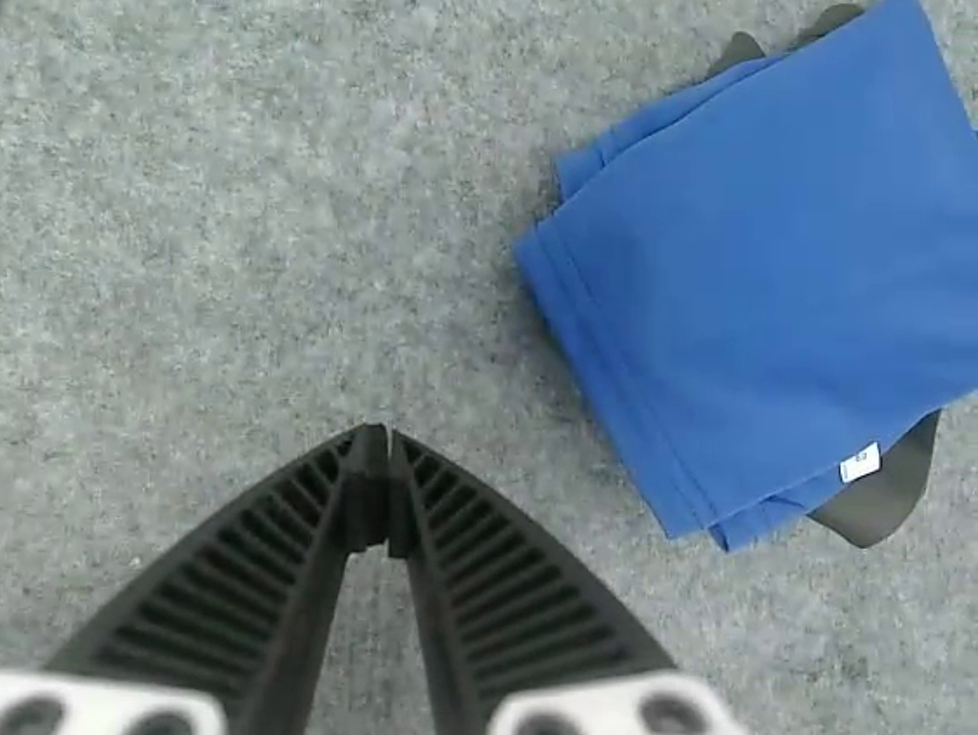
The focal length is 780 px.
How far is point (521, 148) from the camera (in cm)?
29.2
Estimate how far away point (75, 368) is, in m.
0.252
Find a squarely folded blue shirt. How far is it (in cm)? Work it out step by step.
Position in the image: (770, 269)
Edges: (692, 85), (882, 450)
Size in the image = sqrt((882 - 692)^2 + (450 - 85)^2) = 411 px
Actual size ≈ 14.4 cm
Distance = focal length * actual size / size in the image = 780 * 14.4 / 411 = 27.3 cm
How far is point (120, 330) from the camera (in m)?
0.256
